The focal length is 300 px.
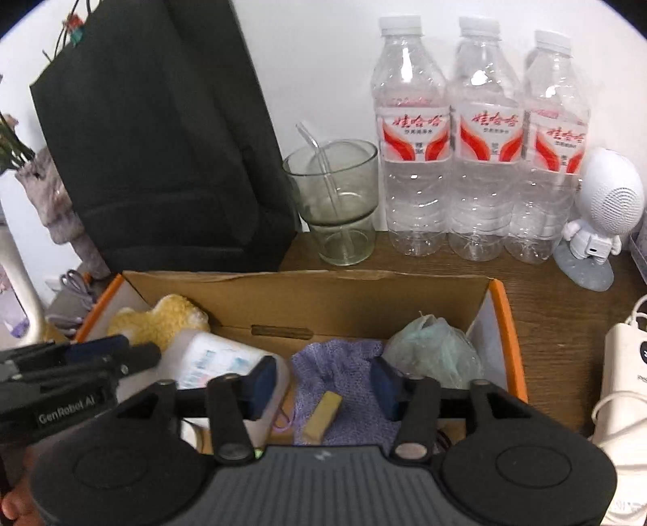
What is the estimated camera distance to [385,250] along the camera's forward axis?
1.014 ft

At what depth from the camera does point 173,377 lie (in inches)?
7.04

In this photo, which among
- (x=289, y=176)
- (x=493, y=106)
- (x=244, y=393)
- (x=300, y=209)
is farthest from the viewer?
(x=300, y=209)

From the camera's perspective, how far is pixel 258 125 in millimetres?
247

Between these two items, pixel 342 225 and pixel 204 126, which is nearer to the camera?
pixel 204 126

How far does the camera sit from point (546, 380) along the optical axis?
17.5 centimetres

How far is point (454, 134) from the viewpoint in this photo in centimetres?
19.2

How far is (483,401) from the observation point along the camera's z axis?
2.92 inches

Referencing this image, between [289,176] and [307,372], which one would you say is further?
[289,176]

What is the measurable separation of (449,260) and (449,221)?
41 millimetres

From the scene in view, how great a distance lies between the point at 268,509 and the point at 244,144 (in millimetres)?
260

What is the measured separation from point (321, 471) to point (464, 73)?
0.260 meters

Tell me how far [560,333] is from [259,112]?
337 millimetres

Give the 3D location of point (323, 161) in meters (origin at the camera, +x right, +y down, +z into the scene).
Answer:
(-0.001, -0.127, 0.277)

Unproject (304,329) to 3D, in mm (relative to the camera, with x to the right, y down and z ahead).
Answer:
(-17, 32, 250)

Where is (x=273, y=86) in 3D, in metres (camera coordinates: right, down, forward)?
(-0.050, -0.197, 0.238)

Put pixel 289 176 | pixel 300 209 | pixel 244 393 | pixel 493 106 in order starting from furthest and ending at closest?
pixel 300 209 → pixel 289 176 → pixel 493 106 → pixel 244 393

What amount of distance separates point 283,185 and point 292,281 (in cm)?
14.1

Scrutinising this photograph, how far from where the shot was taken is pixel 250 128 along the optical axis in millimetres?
234

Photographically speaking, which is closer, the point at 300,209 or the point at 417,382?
the point at 417,382

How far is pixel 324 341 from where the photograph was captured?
0.778 feet

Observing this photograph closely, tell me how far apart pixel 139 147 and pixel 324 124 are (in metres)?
0.174

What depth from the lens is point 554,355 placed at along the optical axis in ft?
0.611
